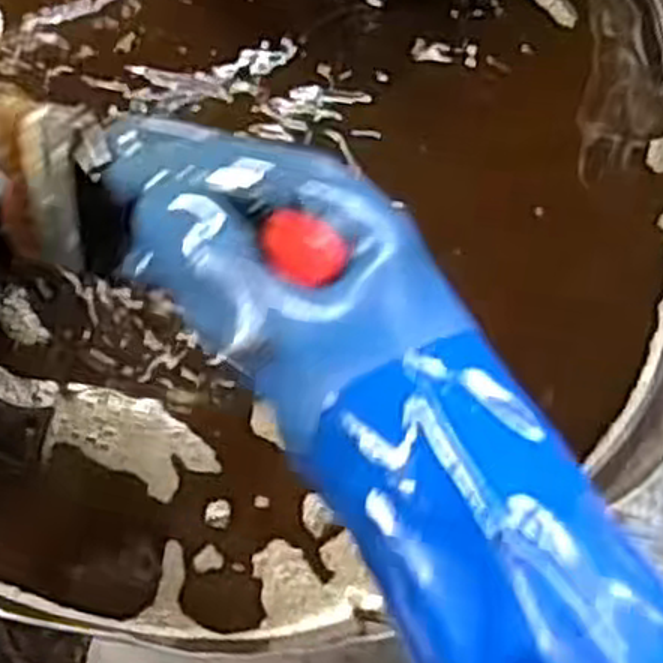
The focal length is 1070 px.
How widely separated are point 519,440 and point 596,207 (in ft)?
0.953

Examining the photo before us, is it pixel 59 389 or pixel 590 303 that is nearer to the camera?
pixel 59 389

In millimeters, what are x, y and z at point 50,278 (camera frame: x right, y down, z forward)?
(-147, -28, 540)

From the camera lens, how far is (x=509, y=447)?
0.348 m

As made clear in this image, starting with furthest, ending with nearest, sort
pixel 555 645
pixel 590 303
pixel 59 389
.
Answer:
pixel 590 303, pixel 59 389, pixel 555 645

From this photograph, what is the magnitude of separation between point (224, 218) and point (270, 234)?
1.7 centimetres

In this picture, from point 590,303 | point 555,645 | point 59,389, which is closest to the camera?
point 555,645

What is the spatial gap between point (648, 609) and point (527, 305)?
0.277 meters

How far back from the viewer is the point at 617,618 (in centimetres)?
32.7

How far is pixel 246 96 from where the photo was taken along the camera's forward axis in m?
0.582

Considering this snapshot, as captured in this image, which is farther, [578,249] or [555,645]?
[578,249]

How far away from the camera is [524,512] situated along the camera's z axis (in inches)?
13.22

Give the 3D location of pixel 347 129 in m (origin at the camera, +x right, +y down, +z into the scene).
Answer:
(0.008, -0.113, 0.594)

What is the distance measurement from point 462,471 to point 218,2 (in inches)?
13.95

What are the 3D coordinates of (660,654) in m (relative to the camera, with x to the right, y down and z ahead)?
(0.089, 0.089, 0.330)

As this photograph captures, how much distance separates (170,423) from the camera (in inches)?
21.32

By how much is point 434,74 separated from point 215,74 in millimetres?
124

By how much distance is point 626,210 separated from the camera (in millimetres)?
614

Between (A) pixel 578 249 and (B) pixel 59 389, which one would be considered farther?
(A) pixel 578 249

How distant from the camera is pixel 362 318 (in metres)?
0.348

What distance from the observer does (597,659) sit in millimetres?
321

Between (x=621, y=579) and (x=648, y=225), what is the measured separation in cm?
31.9

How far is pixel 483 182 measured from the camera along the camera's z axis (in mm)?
601
